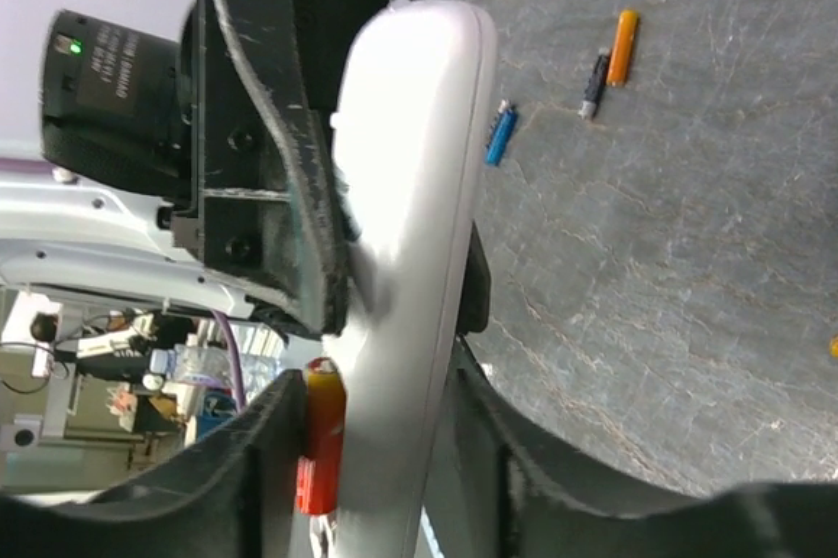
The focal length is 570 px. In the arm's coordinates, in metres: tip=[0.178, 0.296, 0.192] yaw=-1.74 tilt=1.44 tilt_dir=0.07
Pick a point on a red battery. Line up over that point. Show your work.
Red battery: at (319, 443)
Going straight down, the gripper lands at: (773, 438)
Error right in the picture ≈ 0.006 m, ignoring height (the point only appears left of the landing spot because of the viewpoint)
Error up in the picture ≈ -0.019 m
Picture right, in the arm's axes = (cos(yaw), sin(yaw)) = (cos(-1.74), sin(-1.74)) = (-0.168, -0.986)
Picture up, in the arm's axes = (-sin(yaw), cos(yaw)) = (0.986, -0.168)
Move = error right * picture right + error up * picture up = 0.006 * (-0.168, -0.986) + (-0.019) * (0.986, -0.168) = (-0.020, -0.003) m
Target = tip + move = (0.178, 0.296) + (-0.020, -0.003) = (0.158, 0.293) m
Distance to move = sqrt((-0.020)^2 + (-0.003)^2) = 0.02022 m
Lined up to begin with (within 0.02 m)? 0.02022 >= 0.02, so no
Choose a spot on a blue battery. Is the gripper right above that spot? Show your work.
Blue battery: at (501, 136)
Going straight down, the gripper lands at: (773, 438)
Error right in the picture ≈ -0.129 m
Error up in the picture ≈ 0.254 m
Picture right, in the arm's axes = (cos(yaw), sin(yaw)) = (cos(-1.74), sin(-1.74)) = (-0.168, -0.986)
Picture up, in the arm's axes = (-sin(yaw), cos(yaw)) = (0.986, -0.168)
Move = error right * picture right + error up * picture up = -0.129 * (-0.168, -0.986) + 0.254 * (0.986, -0.168) = (0.272, 0.085) m
Target = tip + move = (0.178, 0.296) + (0.272, 0.085) = (0.450, 0.381) m
Distance to move = sqrt(0.272^2 + 0.085^2) = 0.285 m
Lined up (within 0.02 m)? 0.285 >= 0.02, so no
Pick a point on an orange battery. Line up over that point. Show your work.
Orange battery: at (624, 45)
Going straight down, the gripper lands at: (773, 438)
Error right in the picture ≈ -0.015 m
Error up in the picture ≈ 0.235 m
Picture right, in the arm's axes = (cos(yaw), sin(yaw)) = (cos(-1.74), sin(-1.74)) = (-0.168, -0.986)
Picture up, in the arm's axes = (-sin(yaw), cos(yaw)) = (0.986, -0.168)
Move = error right * picture right + error up * picture up = -0.015 * (-0.168, -0.986) + 0.235 * (0.986, -0.168) = (0.234, -0.025) m
Target = tip + move = (0.178, 0.296) + (0.234, -0.025) = (0.412, 0.271) m
Distance to move = sqrt(0.234^2 + (-0.025)^2) = 0.235 m
Lined up to begin with (within 0.02 m)? 0.235 >= 0.02, so no
